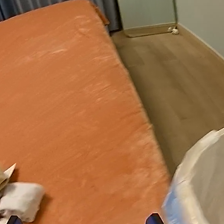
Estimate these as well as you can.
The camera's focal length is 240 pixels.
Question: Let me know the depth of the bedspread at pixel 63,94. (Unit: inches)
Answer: about 21.9 inches

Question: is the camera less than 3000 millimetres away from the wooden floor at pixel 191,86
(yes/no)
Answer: yes

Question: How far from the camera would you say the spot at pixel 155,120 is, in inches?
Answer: about 46.2 inches

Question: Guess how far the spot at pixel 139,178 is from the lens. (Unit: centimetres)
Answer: about 35.1 centimetres

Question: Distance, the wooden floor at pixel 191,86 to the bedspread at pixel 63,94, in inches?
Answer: about 39.6 inches

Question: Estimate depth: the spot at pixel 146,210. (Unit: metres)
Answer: about 0.307 metres

